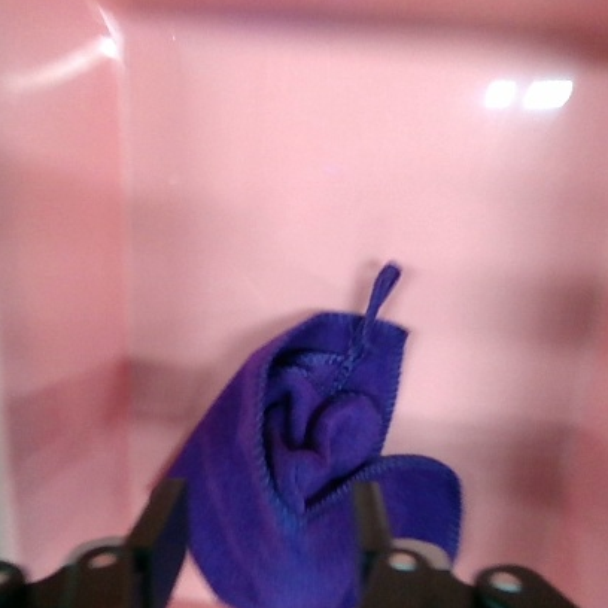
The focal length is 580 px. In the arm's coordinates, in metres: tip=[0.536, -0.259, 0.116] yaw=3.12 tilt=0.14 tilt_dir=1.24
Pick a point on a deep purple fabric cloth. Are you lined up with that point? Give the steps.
Deep purple fabric cloth: at (295, 428)
Going straight down, the gripper lands at: (291, 399)
Offset right in the image ≈ 0.002 m
Offset up in the image ≈ -0.011 m
Image right, in the arm's axes = (cos(yaw), sin(yaw)) = (cos(3.12), sin(3.12)) = (-1.000, 0.022)
Image up, in the arm's axes = (-sin(yaw), cos(yaw)) = (-0.022, -1.000)
Move = offset right × image right + offset up × image up = 0.002 × (-1.000, 0.022) + (-0.011) × (-0.022, -1.000) = (-0.002, 0.011) m
New position = tip + move = (0.536, -0.259) + (-0.002, 0.011) = (0.534, -0.248) m
Length of the move = √((-0.002)² + 0.011²) = 0.011 m
Lined up (within 0.02 m)? 0.011 < 0.02, so yes
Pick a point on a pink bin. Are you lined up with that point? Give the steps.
Pink bin: at (206, 130)
Going straight down, the gripper lands at: (291, 399)
Offset right in the image ≈ -0.035 m
Offset up in the image ≈ 0.109 m
Image right, in the arm's axes = (cos(yaw), sin(yaw)) = (cos(3.12), sin(3.12)) = (-1.000, 0.022)
Image up, in the arm's axes = (-sin(yaw), cos(yaw)) = (-0.022, -1.000)
Move = offset right × image right + offset up × image up = -0.035 × (-1.000, 0.022) + 0.109 × (-0.022, -1.000) = (0.033, -0.110) m
New position = tip + move = (0.536, -0.259) + (0.033, -0.110) = (0.569, -0.369) m
Length of the move = √(0.033² + (-0.110)²) = 0.115 m
Lined up (within 0.02 m)? 0.115 ≥ 0.02, so no
